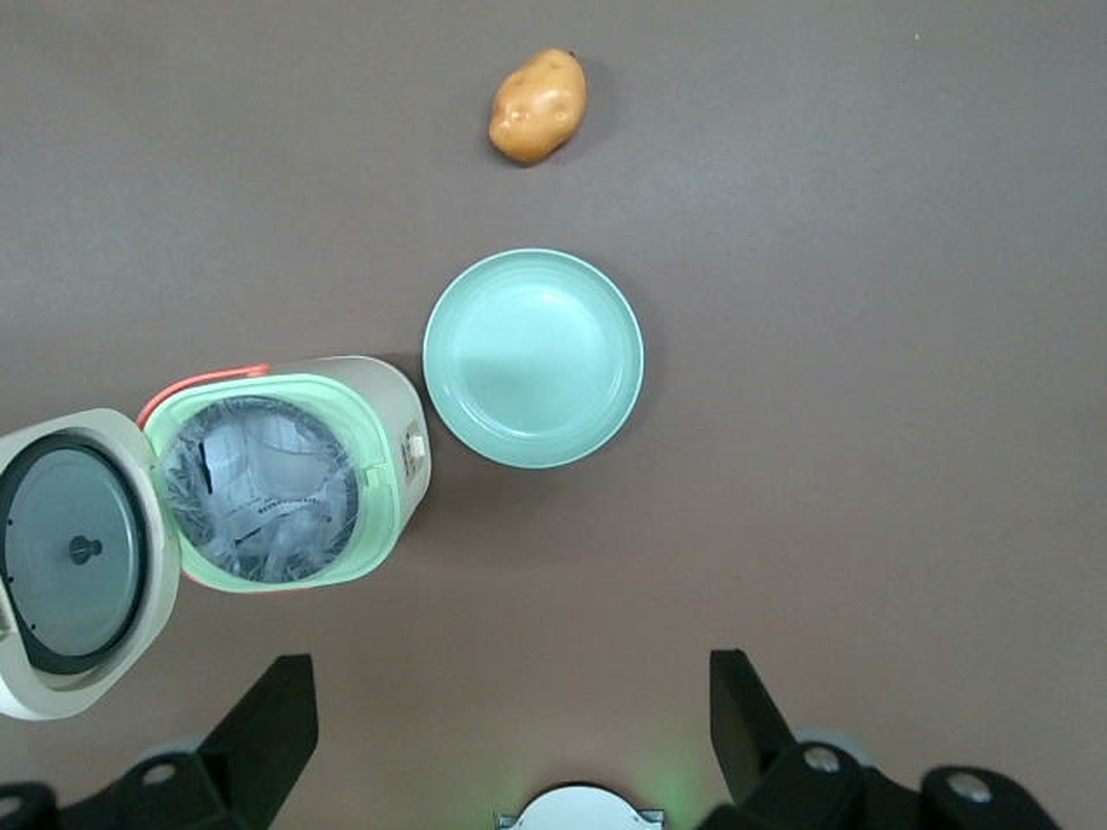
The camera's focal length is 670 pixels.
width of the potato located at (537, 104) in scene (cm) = 9.4
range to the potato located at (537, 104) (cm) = 53.3
